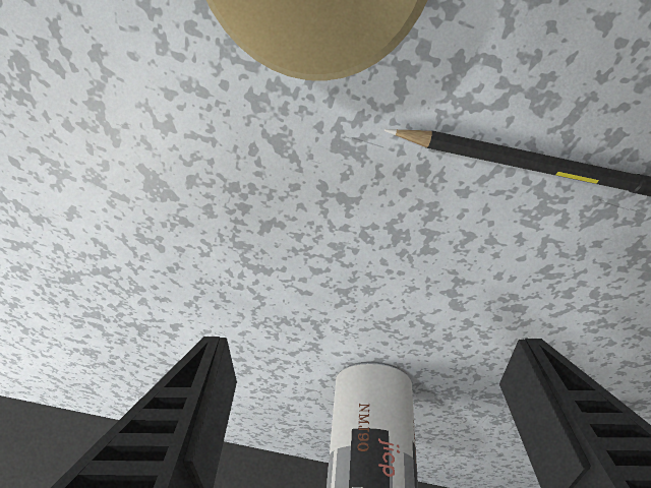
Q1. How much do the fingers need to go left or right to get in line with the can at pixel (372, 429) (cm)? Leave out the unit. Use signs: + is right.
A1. +2.6

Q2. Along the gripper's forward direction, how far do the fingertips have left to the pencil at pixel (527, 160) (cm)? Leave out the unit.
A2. 12.3

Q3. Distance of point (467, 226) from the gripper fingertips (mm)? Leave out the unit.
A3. 168

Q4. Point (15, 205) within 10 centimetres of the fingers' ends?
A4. Nope

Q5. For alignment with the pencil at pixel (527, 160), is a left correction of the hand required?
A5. Nope

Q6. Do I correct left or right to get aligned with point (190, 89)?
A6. left

